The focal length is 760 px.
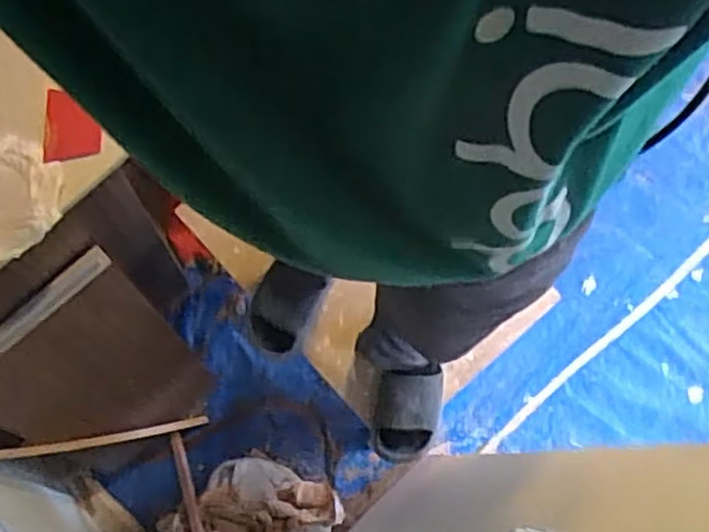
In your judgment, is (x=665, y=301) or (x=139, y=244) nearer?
(x=139, y=244)

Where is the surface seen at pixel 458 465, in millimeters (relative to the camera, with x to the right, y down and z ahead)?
(197, 389, 1477)

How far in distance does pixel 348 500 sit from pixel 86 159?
110.9cm

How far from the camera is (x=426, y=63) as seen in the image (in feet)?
0.866

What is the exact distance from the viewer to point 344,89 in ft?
0.913

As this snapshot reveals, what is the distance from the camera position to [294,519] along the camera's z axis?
152.0cm

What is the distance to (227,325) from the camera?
1911 millimetres

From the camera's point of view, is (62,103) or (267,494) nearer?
(62,103)

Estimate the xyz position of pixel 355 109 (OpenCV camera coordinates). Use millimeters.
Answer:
(-1, -58, 287)

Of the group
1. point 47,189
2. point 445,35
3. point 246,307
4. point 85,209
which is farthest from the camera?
point 246,307

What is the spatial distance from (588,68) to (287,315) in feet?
3.666

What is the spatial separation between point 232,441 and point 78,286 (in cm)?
75.1

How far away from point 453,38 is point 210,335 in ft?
5.626

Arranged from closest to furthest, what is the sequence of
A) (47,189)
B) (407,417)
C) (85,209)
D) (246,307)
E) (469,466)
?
(47,189) → (85,209) → (407,417) → (469,466) → (246,307)

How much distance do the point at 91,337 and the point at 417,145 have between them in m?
1.175

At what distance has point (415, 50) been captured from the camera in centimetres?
25.9

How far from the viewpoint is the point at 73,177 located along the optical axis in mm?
1035

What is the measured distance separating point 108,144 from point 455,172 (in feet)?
2.720

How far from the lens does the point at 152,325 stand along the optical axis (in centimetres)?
149.7

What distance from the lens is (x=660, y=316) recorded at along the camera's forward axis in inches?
79.82

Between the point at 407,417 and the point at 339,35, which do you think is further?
the point at 407,417

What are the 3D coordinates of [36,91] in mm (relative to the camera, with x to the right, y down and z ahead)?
(-457, -249, 1057)

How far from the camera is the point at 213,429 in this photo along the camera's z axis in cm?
182.0
